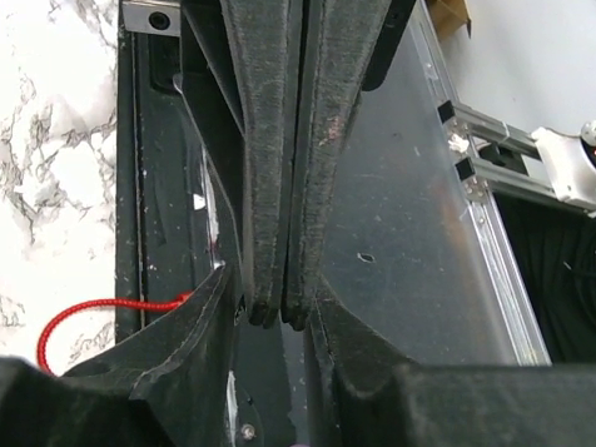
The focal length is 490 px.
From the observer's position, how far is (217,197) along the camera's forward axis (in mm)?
471

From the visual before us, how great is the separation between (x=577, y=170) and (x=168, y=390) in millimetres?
995

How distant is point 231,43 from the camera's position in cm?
8.9

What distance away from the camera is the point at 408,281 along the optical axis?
0.594m

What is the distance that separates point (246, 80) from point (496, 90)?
8.505ft

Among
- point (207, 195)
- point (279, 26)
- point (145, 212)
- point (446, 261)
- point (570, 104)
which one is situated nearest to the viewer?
point (279, 26)

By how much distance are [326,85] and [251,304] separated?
4.5cm

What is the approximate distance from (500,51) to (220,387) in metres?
2.685

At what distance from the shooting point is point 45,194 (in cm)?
37.4

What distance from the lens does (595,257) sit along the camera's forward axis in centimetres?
95.4

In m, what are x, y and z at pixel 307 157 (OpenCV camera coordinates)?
(0.002, -0.012, 0.092)

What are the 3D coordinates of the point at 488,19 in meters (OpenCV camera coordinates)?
(0.991, -1.060, 2.537)

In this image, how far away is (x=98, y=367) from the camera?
0.076 meters

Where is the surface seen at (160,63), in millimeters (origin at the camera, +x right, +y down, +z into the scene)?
(-139, -162, 491)

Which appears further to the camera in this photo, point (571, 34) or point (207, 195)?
point (571, 34)

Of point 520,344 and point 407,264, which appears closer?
point 407,264

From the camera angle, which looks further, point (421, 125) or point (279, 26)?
point (421, 125)

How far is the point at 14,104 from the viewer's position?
388 mm

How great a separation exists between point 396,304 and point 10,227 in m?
0.394

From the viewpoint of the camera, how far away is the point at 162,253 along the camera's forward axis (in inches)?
16.38

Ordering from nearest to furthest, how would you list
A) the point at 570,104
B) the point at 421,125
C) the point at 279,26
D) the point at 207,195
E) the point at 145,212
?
the point at 279,26, the point at 145,212, the point at 207,195, the point at 421,125, the point at 570,104

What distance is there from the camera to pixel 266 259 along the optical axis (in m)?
0.094

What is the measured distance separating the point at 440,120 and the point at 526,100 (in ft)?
5.612
